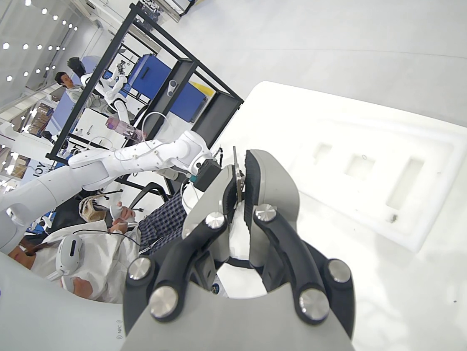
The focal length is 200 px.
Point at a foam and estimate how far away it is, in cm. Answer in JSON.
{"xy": [431, 189], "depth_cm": 31.1}
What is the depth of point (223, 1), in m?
3.693
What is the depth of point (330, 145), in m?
0.470
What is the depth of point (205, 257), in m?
0.075
